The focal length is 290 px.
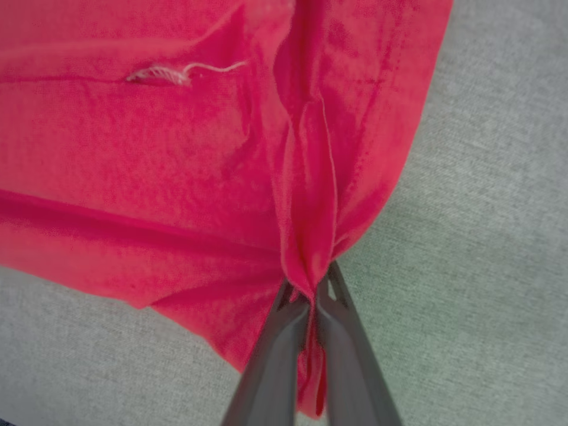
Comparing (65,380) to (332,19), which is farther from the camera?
(65,380)

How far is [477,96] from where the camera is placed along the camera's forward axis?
103 mm

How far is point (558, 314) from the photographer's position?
0.349 feet

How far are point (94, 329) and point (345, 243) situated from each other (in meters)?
0.118

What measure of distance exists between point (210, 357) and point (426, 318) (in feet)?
0.303

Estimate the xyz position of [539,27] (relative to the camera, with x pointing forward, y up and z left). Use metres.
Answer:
(0.100, 0.071, -0.097)

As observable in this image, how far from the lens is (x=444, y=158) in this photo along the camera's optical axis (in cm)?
10.6

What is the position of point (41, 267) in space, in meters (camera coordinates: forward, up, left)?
(0.123, -0.022, 0.099)

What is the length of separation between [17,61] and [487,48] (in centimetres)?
18.2

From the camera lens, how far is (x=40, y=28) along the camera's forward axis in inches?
4.54

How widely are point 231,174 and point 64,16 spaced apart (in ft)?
0.296

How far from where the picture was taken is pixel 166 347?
13.0 centimetres

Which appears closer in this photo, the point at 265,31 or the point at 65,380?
the point at 265,31

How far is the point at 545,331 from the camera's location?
10.8 centimetres

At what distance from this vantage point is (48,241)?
11.7 cm

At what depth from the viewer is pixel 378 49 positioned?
0.099 m

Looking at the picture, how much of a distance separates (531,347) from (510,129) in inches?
3.46

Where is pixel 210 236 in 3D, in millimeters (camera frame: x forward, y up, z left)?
(114, -9, 28)

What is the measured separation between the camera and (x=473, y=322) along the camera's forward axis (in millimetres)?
110
